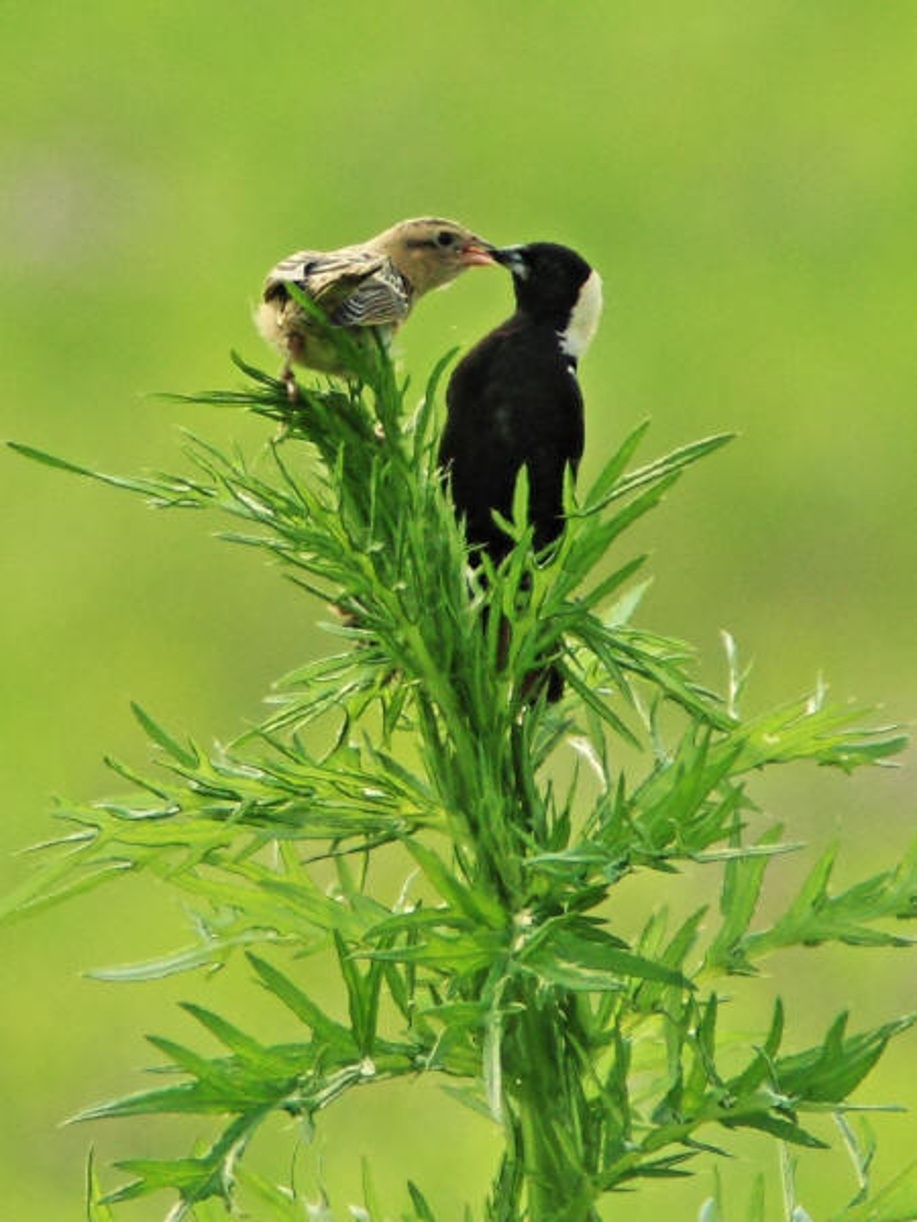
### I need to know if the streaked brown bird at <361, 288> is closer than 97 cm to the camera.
no

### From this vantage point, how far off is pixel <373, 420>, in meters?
approximately 1.087 m

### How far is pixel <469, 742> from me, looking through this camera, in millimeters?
approximately 1058 mm

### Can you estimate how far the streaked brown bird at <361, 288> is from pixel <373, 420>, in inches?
approximately 6.0 in

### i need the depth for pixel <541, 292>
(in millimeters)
approximately 1564 mm

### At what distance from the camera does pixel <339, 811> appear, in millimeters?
approximately 1085 mm

